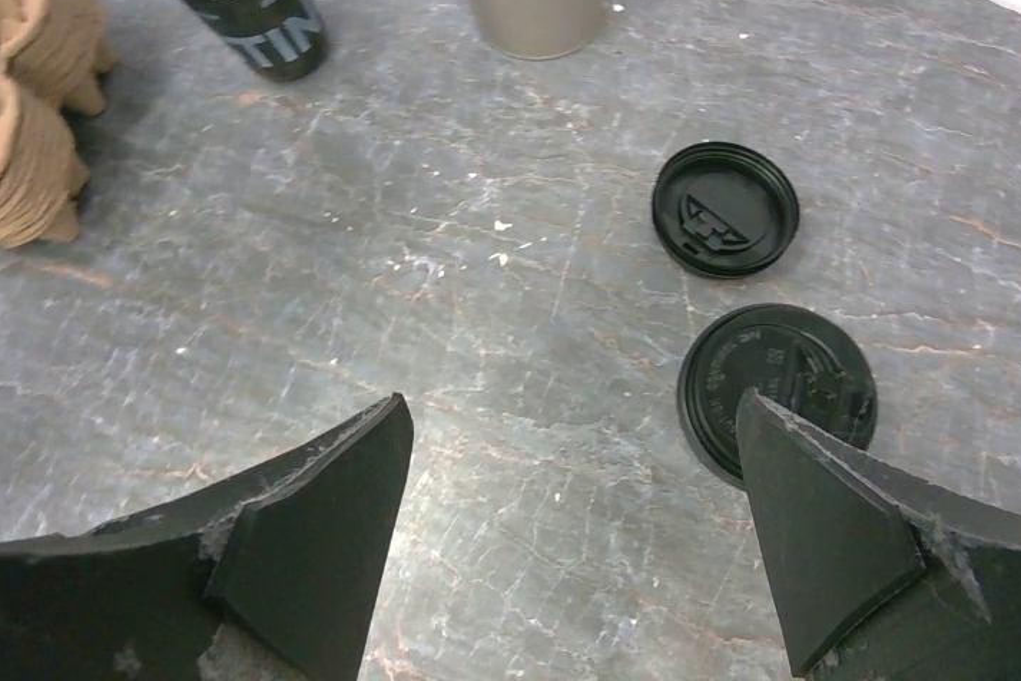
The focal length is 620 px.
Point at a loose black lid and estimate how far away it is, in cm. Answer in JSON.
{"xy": [725, 208], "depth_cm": 39.8}
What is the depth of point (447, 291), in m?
0.41
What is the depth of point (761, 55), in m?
0.46
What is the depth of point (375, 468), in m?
0.12
